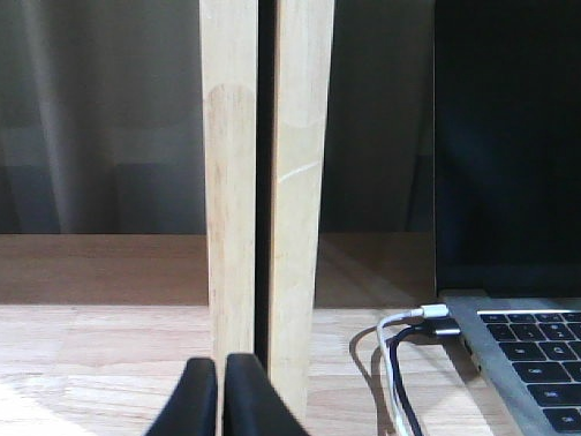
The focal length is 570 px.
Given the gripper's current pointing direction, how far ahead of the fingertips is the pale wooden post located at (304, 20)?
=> 94 millimeters
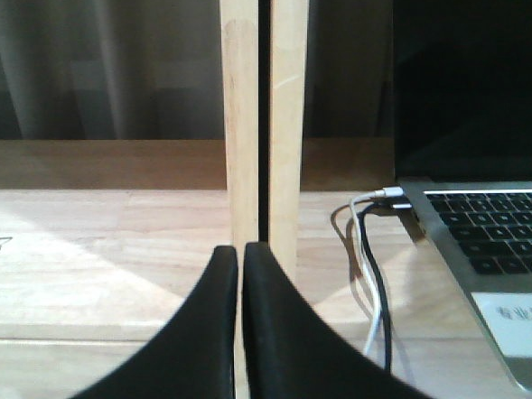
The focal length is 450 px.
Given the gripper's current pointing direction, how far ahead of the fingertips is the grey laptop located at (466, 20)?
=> 348 millimeters
